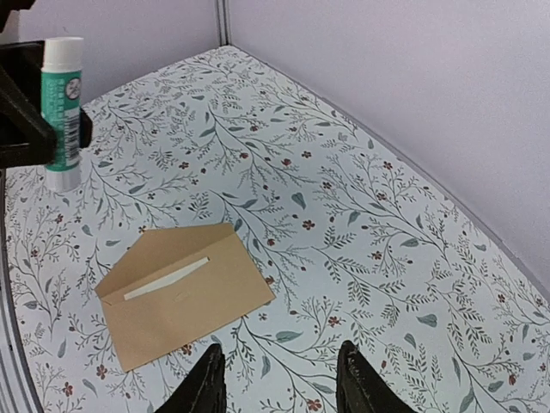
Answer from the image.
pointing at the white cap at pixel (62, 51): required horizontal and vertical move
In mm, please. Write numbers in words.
ninety millimetres left, then one hundred seven millimetres up
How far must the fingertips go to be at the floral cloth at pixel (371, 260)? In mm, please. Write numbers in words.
three hundred twenty-two millimetres
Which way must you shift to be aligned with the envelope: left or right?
left
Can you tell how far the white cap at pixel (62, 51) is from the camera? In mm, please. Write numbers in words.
eighty-seven millimetres
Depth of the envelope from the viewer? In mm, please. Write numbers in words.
three hundred sixty-three millimetres
